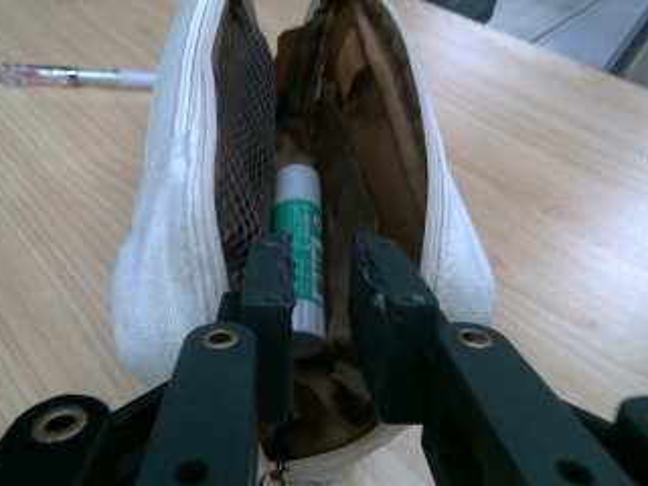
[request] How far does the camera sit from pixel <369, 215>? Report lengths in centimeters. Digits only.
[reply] 15.2
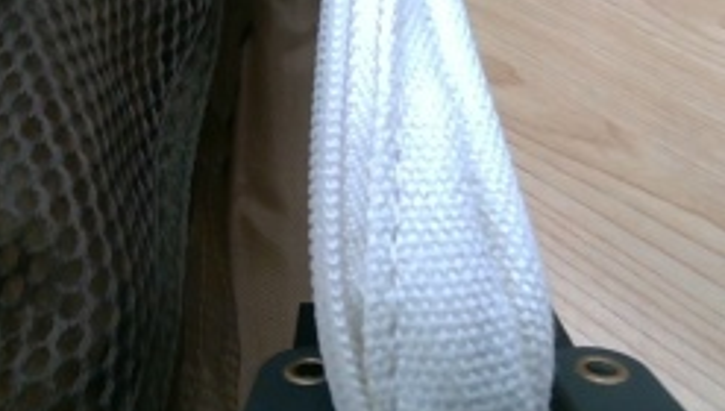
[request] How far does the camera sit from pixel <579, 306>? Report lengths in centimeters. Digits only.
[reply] 14.7
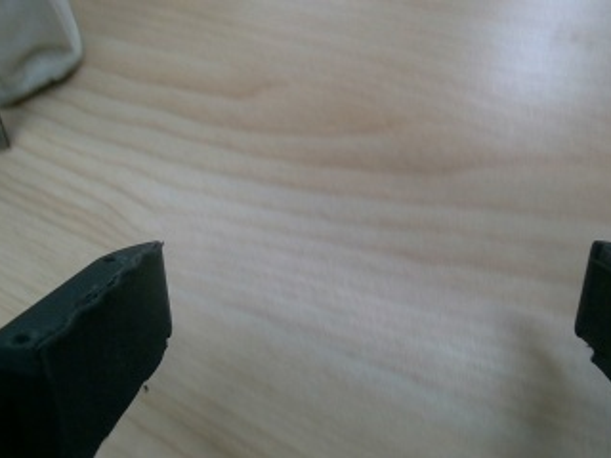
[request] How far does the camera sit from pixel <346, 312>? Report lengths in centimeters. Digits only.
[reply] 11.2
